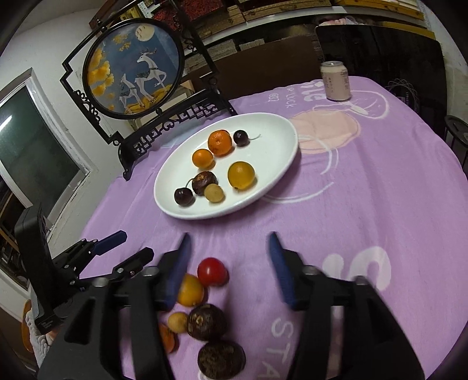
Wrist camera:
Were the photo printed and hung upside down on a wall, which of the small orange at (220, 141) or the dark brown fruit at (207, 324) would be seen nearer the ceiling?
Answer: the dark brown fruit
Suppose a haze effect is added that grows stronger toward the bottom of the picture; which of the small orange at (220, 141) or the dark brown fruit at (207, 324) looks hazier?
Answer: the dark brown fruit
